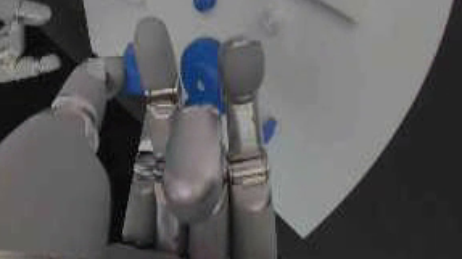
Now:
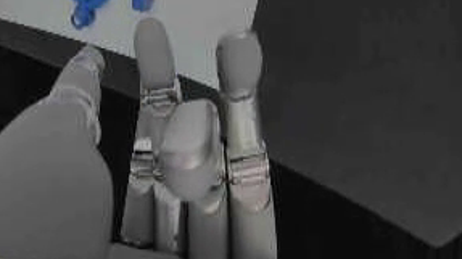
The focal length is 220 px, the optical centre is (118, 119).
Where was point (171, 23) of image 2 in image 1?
[274, 165]
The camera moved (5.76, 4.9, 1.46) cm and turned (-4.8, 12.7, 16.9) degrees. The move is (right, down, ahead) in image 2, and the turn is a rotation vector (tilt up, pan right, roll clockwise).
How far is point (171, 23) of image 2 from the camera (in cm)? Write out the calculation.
In image 1: (274, 165)
Lens distortion: too large to triangulate
Depth by eye ≈ 18.2 cm
